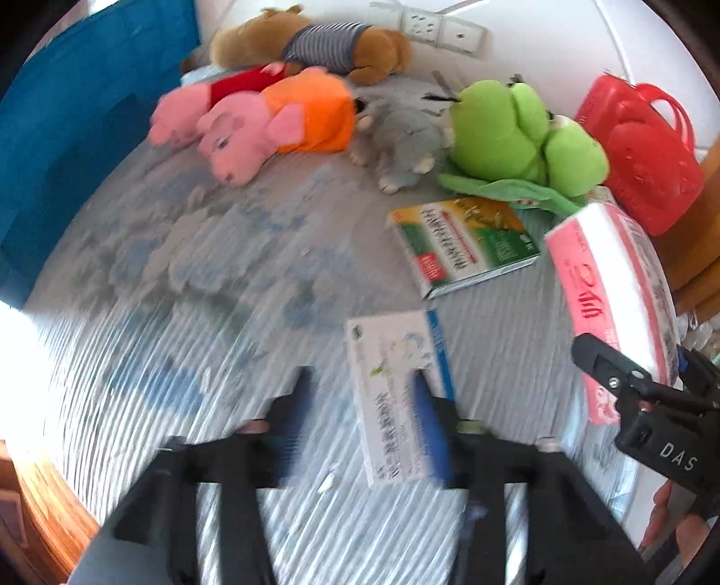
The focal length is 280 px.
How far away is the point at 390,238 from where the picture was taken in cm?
24.9

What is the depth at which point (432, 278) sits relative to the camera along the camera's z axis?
214 mm

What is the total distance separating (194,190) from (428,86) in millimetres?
494

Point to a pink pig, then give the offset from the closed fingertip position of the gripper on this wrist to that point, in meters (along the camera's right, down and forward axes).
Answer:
(252, 134), offset (-0.110, -0.211, 0.102)

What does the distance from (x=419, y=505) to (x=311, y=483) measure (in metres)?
0.081

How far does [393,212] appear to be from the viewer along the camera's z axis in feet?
0.785

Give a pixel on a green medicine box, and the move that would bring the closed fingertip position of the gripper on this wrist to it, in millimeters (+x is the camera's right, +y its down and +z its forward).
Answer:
(463,243), offset (94, -90, 100)

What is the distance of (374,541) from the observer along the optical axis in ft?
0.483

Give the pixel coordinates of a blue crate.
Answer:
[67,134]

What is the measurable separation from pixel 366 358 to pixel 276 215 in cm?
16.2

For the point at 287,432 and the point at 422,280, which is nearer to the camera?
the point at 287,432

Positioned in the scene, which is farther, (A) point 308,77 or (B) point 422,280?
(A) point 308,77

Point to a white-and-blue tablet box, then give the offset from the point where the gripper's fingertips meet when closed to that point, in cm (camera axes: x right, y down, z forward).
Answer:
[386, 383], offset (2.1, 2.3, 6.7)

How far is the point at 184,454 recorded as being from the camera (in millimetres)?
62

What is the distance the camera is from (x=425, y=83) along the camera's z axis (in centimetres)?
43.7

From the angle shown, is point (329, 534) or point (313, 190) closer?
point (329, 534)

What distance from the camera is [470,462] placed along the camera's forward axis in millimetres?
68

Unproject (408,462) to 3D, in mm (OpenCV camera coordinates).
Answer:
(36, 114, 175)

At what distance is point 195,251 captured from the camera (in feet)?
0.761

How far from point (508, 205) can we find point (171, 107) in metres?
0.419

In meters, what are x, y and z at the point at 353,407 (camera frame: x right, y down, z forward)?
(-0.004, 0.074, 0.189)
